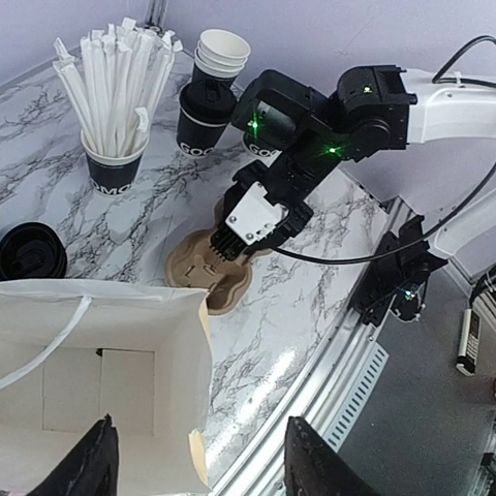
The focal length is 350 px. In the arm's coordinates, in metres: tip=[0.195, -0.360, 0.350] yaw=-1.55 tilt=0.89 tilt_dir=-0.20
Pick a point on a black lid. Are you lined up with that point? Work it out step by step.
Black lid: pixel (29, 252)
Spot straight below the gripper: (130, 411)
Offset right in the image ≈ -0.143 m
Offset up in the image ≈ 0.184 m
Image right, in the arm's axes = (cos(yaw), sin(yaw)) = (cos(-1.55), sin(-1.55)) = (0.021, -1.000)
Image up, in the arm's axes = (-sin(yaw), cos(yaw)) = (1.000, 0.021)
Move = offset right × image right + offset up × image up = -0.143 × (0.021, -1.000) + 0.184 × (1.000, 0.021) = (0.181, 0.147) m
New position = tip + move = (0.195, -0.360) + (0.181, 0.147) = (0.376, -0.213) m
Distance to move = √(0.181² + 0.147²) = 0.233 m
Lined up (within 0.02 m)? 0.233 ≥ 0.02, so no
